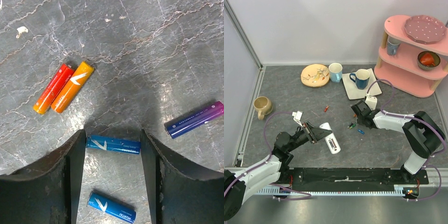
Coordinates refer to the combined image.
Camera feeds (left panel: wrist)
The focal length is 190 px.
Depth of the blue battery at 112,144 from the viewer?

147 mm

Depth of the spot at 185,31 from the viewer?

133 mm

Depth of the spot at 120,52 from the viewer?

140 mm

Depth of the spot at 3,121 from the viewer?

161 mm

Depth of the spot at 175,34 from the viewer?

134 mm

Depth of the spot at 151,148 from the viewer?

108 mm

